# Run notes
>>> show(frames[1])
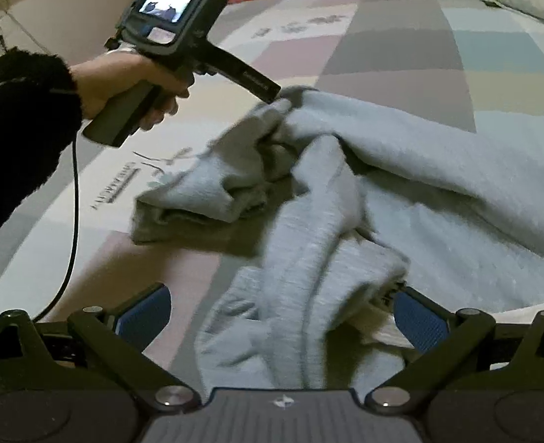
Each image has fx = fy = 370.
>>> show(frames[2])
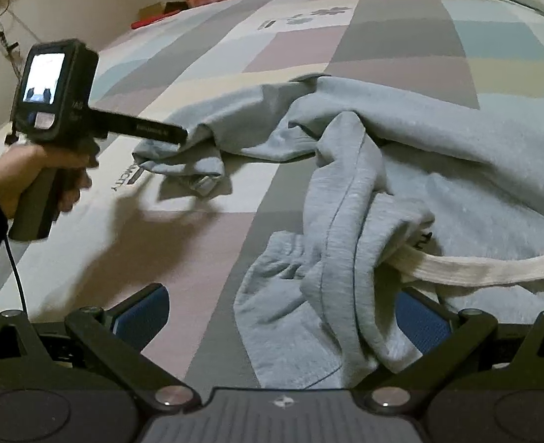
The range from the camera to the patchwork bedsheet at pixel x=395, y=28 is 0.66 meters.
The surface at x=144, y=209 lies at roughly 0.43 meters from the camera.
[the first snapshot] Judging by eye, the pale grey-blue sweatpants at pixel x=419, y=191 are 0.31 meters from the camera.
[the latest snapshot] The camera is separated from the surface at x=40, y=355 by 0.06 meters.
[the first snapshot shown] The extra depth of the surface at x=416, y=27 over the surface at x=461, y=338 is 0.60 meters.
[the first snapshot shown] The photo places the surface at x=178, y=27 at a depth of 0.27 meters.
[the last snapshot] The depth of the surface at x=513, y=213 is 0.27 meters.
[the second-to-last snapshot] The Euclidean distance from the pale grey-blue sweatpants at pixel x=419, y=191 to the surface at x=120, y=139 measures 0.28 meters.
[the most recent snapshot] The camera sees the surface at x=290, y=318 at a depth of 0.27 meters.
